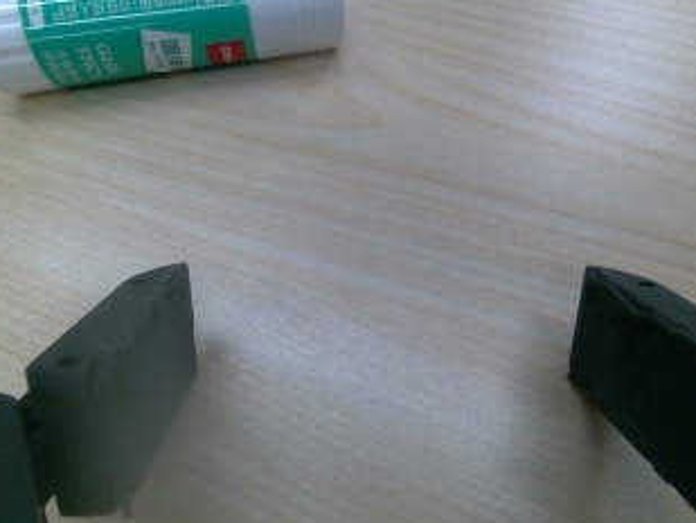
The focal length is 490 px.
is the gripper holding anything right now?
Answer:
no, its jaws are open and empty
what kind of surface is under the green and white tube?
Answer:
a light wood-grain tabletop
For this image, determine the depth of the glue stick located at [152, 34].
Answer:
12.8 centimeters.
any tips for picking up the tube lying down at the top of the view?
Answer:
grip it gently around the middle so it doesn't roll away or get squashed.
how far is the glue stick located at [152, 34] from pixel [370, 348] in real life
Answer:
9.9 centimeters.
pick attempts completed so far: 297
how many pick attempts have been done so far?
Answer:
297 pick attempts have been completed so far.
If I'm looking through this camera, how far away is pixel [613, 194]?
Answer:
12.5 centimeters.
